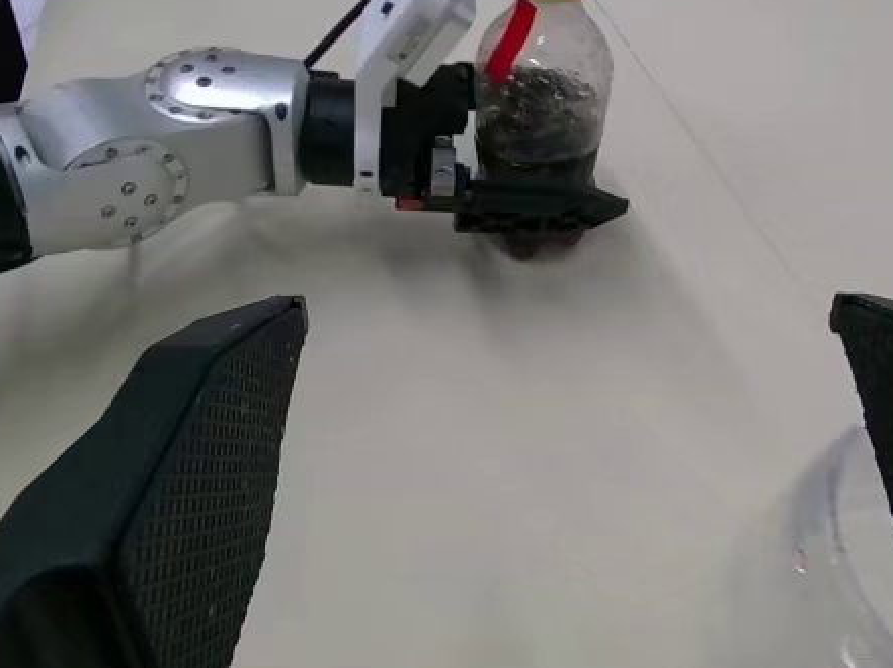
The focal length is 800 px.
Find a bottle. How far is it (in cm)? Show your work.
Position in the image: (543, 73)
Edges: (476, 57), (610, 57)
Apparent size = 610 - 476 = 134 px
Actual size ≈ 6.0 cm
Depth = focal length * actual size / apparent size = 800 * 6.0 / 134 = 35.8 cm
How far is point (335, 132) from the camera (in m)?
0.343
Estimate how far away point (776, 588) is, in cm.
28.6
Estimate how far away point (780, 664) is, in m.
0.268
